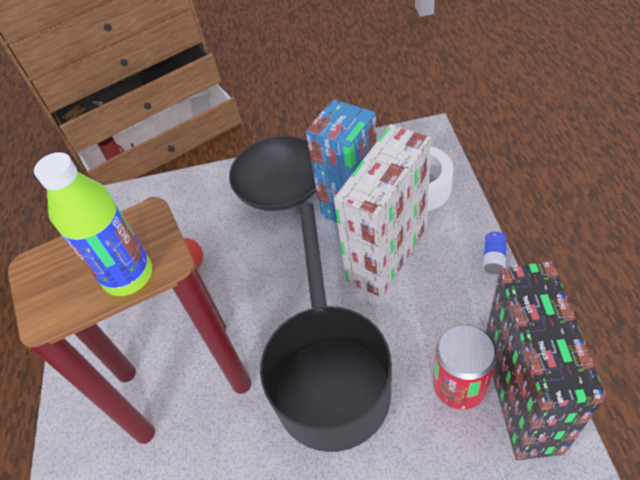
Question: Given the bowl at (274, 173) and the box at (338, 149), return the one closer to the camera.
Answer: box

Question: How far into the scene is point (355, 259), counting from the camera, in centimeters? Number only.
Answer: 85.4

Question: farther from camera: the pot at (327, 366) than point (290, 179)?
Answer: No

Question: Point (264, 385) closer than point (271, 201)?
Answer: Yes

Question: What's the depth to point (149, 190), in centimeters? Number only.
Answer: 110.0

Question: Depth estimate for point (107, 372), please. I need it in centimeters. Number only.
Answer: 87.8

Question: What's the z-distance of point (354, 231) from the camera, in centimeters? Number only.
Answer: 79.7

Question: How far from the pot at (327, 366) is the bowl at (274, 173), in centimeters? Number only.
Answer: 40.4

